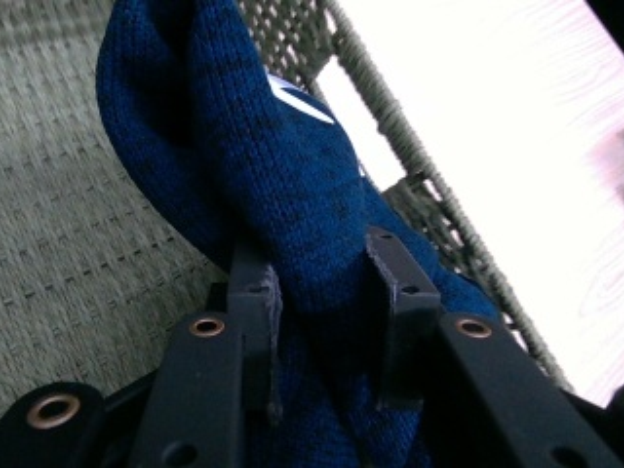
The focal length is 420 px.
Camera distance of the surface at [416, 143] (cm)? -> Roughly 21.8 cm.
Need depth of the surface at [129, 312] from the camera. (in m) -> I'd say 0.238 m.
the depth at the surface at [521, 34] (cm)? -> Estimated at 51.8 cm.
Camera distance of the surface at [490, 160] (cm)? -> It's about 42.0 cm away.
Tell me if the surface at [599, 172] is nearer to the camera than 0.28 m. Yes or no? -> no
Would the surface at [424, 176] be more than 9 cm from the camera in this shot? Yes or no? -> yes
